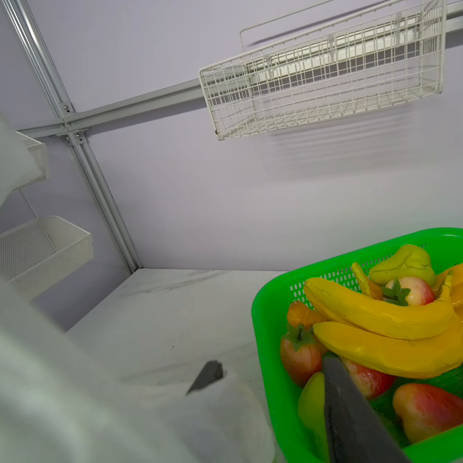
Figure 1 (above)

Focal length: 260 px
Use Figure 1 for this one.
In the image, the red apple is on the right.
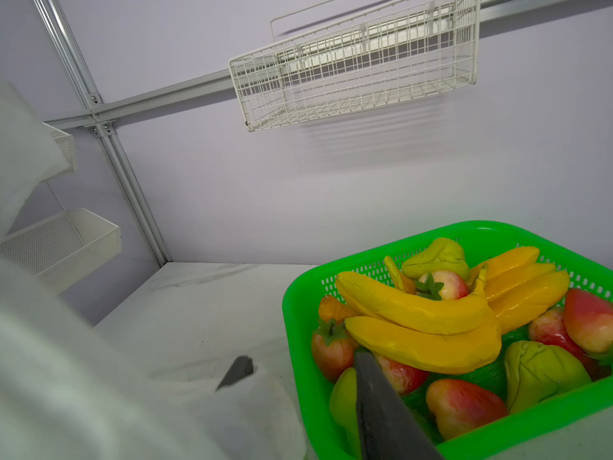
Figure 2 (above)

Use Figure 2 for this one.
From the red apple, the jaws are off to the left as seen in the photo.
